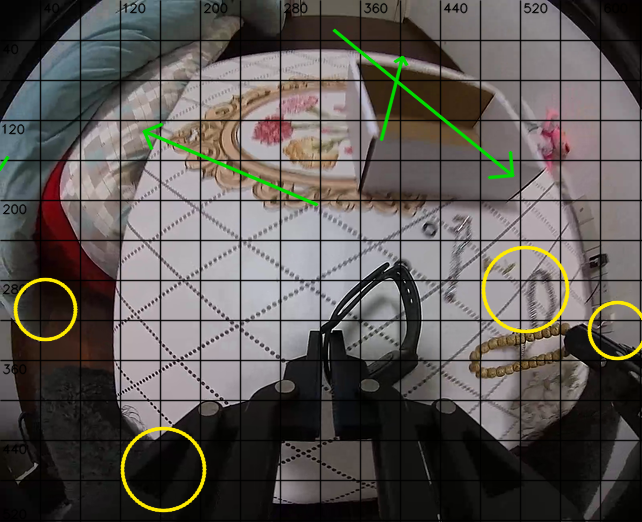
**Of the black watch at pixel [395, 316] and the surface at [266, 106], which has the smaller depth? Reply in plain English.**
Pretty sure it's the black watch at pixel [395, 316].

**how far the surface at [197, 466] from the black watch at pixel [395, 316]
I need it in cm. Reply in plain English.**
Close to 18.7 cm.

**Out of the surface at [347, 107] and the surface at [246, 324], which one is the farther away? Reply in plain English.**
Looks like the surface at [347, 107].

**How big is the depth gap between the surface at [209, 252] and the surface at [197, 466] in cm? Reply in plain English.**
By about 17.4 cm.

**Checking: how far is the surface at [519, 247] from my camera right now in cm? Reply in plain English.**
The camera is 22.7 cm from the surface at [519, 247].

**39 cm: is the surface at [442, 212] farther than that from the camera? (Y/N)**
N.

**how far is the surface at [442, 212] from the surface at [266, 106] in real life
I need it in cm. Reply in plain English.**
The distance is about 25.3 cm.

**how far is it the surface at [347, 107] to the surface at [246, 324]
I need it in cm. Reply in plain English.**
Approximately 25.8 cm.

